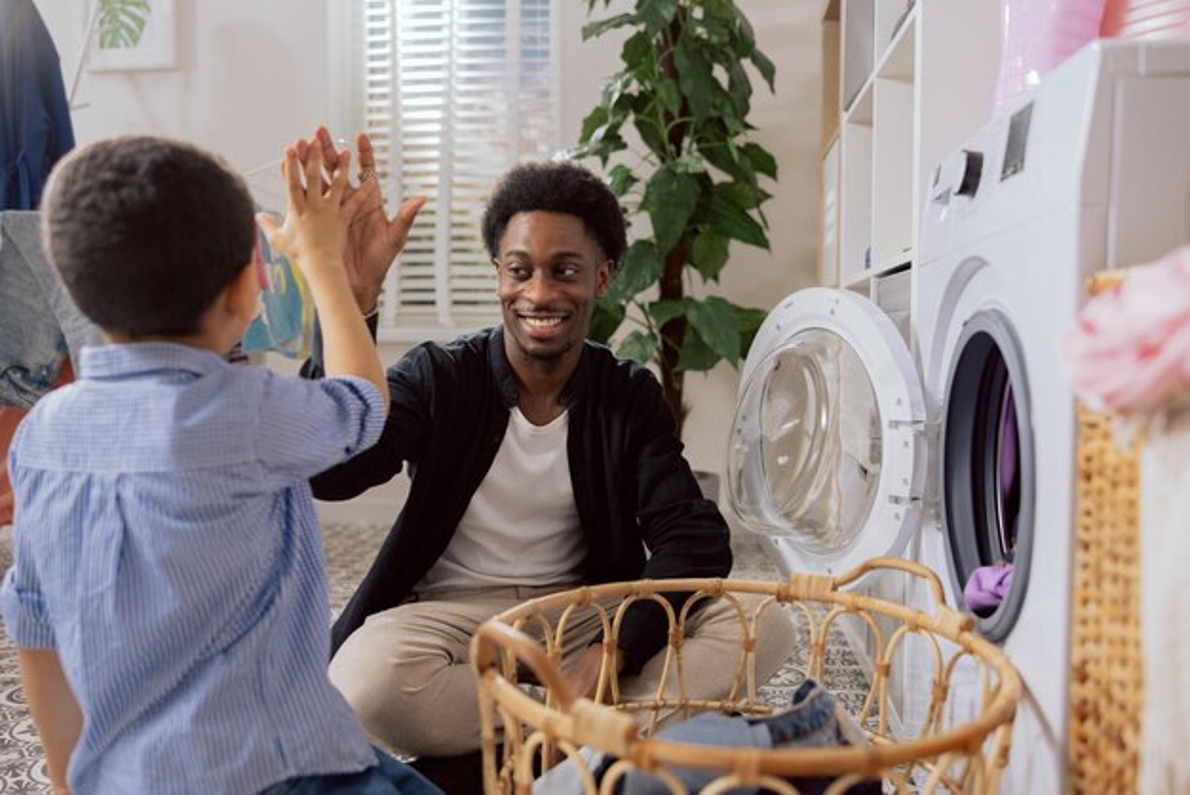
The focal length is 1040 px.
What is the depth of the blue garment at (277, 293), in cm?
222.9
